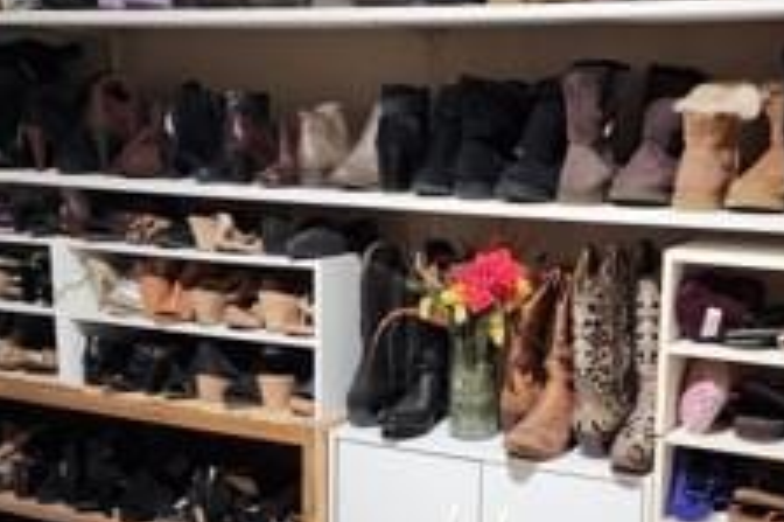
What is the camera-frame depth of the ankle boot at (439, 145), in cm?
226.8
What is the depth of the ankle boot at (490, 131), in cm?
223.4
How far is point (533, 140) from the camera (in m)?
2.19
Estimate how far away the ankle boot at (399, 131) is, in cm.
232.6
